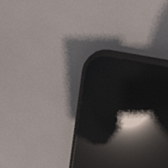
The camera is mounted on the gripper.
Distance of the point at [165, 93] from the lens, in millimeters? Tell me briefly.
About 198mm from the camera.

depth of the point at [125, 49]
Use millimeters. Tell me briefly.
Looks like 204mm.

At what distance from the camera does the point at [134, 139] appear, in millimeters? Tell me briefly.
I'd say 206mm.

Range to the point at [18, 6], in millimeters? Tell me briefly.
It's about 209mm away.

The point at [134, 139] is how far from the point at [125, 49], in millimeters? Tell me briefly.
My estimate is 40mm.

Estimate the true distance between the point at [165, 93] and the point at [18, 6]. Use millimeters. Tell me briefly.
That's roughly 74mm.

